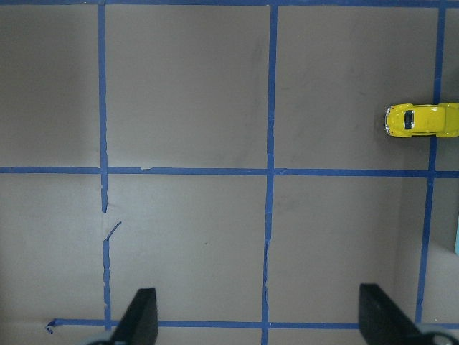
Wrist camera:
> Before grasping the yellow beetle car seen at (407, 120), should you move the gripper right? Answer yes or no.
yes
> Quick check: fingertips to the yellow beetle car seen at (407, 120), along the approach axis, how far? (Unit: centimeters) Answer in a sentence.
In the pointing direction, the distance still to close between the jaws and the yellow beetle car seen at (407, 120) is 30.6cm.
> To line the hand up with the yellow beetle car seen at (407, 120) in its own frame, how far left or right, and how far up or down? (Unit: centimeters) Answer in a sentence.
In the gripper's frame, pointing the fingers straight at the yellow beetle car seen at (407, 120) calls for a shift of 22.9cm right and 10.2cm up.
